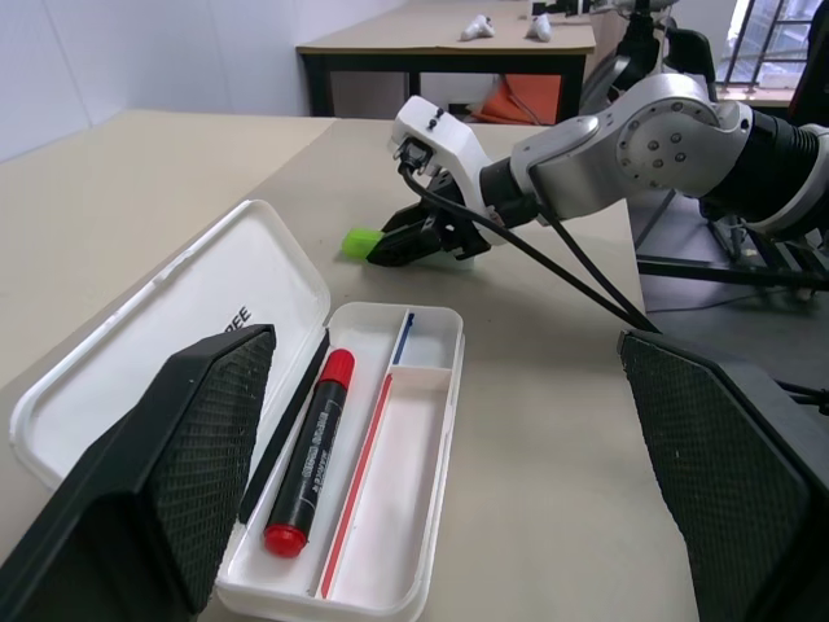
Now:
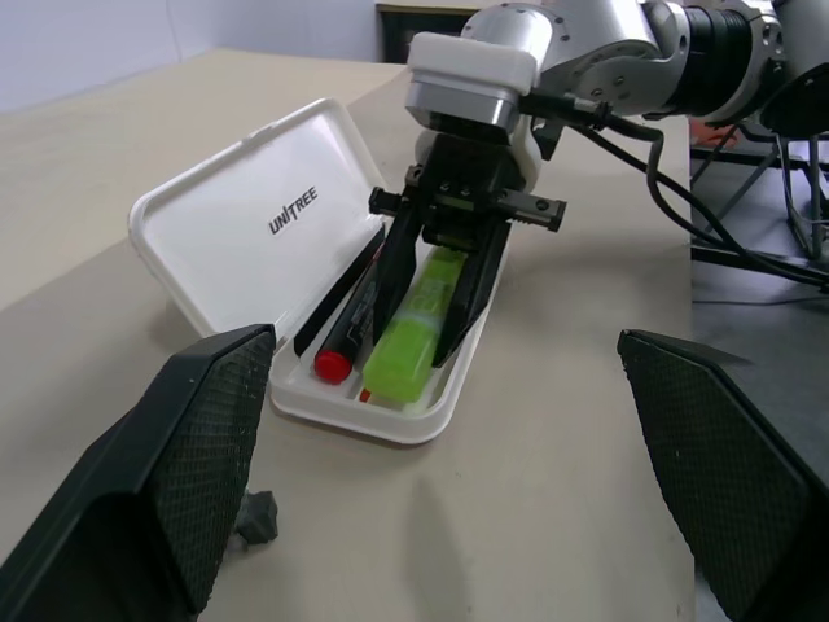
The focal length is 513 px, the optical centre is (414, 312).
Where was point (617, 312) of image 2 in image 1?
[590, 412]
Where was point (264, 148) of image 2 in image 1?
[182, 279]
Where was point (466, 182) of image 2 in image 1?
moved
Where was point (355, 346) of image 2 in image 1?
[310, 508]
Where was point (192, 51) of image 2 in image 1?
[100, 114]
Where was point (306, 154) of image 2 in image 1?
[232, 272]
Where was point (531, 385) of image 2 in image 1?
[514, 527]
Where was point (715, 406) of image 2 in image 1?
on the gripper
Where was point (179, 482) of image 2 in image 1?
on the gripper
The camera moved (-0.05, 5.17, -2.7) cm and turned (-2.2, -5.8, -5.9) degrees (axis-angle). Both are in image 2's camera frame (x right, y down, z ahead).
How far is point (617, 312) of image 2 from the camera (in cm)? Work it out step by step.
In image 1: (590, 412)
Lens distortion: small
Corrected for the turn = (590, 412) rotated by (2.2, 5.8, 5.9) degrees = (638, 416)
Disparity in y = 416 - 312 = 104 px
Pixels from centre = 416 - 312 = 104 px
Depth = (focal length × move down - pixels from centre × move ahead) / disparity = (513 × 5.17 - 104 × (-2.7)) / 104 = (2652.21 - (-280.8)) / 104 = 2933.01 / 104 = 28.2 cm
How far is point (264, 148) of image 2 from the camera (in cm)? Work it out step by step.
In image 1: (182, 279)
Lens distortion: small
Corrected for the turn = (182, 279) rotated by (2.2, 5.8, 5.9) degrees = (247, 241)
Disparity in y = 241 - 148 = 93 px
Pixels from centre = 241 - 312 = -71 px
Depth = (focal length × move down - pixels from centre × move ahead) / disparity = (513 × 5.17 - (-71) × (-2.7)) / 93 = (2652.21 - 191.7) / 93 = 2460.51 / 93 = 26.5 cm
